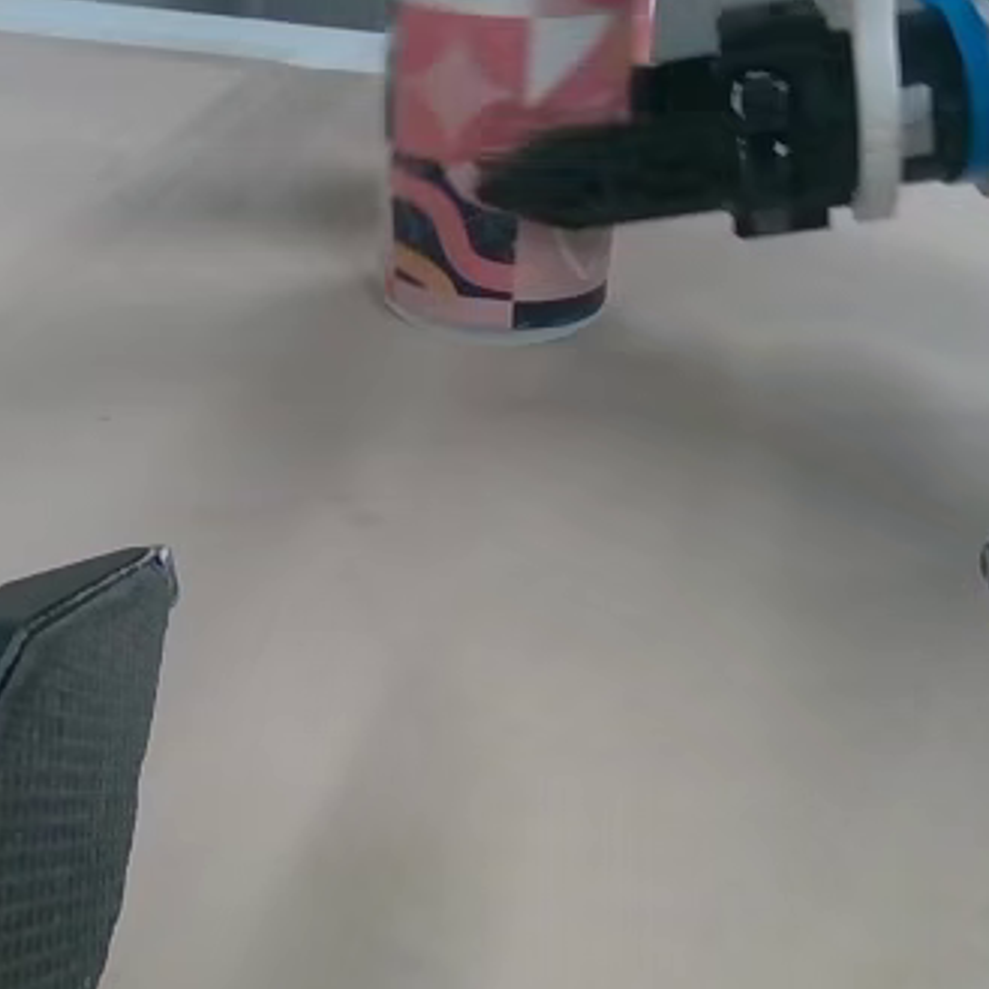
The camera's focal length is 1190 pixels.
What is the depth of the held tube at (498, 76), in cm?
32.8
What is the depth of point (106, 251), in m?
0.40
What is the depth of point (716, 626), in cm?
26.1
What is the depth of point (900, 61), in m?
0.31
